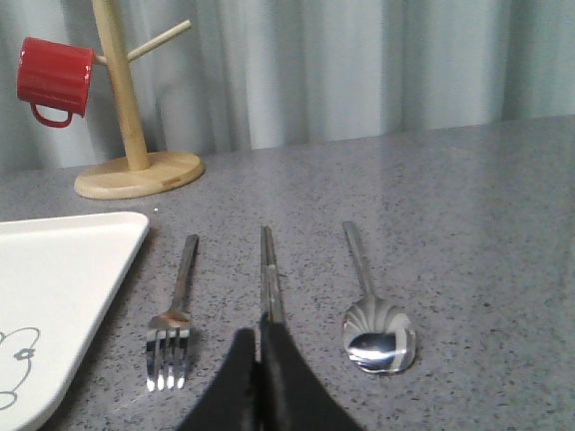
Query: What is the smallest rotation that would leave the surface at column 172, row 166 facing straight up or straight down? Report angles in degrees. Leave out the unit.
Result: 1
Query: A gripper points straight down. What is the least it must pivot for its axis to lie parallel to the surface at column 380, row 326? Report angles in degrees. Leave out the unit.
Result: 82
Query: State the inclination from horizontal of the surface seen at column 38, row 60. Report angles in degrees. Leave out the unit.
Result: 76
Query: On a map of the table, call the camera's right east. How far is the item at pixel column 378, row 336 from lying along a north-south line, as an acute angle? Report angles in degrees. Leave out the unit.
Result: 3
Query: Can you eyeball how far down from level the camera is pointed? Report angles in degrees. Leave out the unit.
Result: 23
